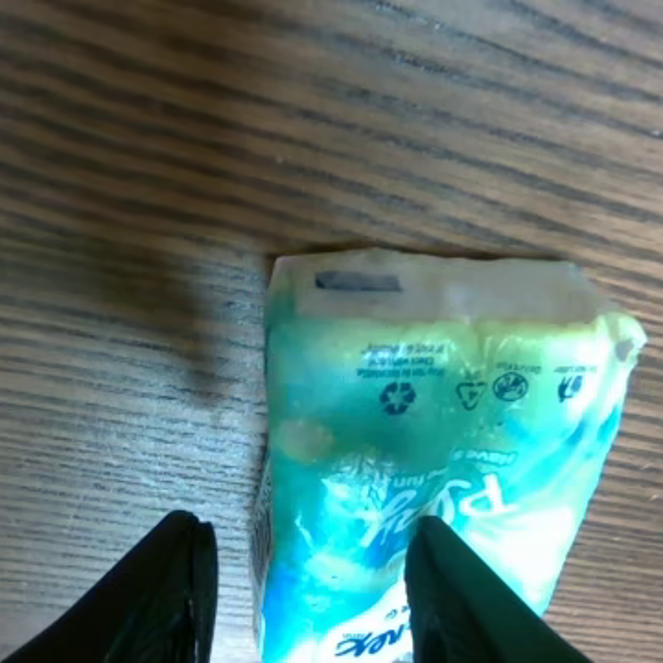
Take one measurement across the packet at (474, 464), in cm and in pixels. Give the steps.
Actual size ≈ 5.4 cm
Edge pixels: (268, 452), (599, 472)
Apparent size = sqrt((599 - 268)^2 + (472 - 452)^2) = 332 px
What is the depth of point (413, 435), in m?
0.087
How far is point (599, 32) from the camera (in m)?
0.085
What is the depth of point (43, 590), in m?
0.130
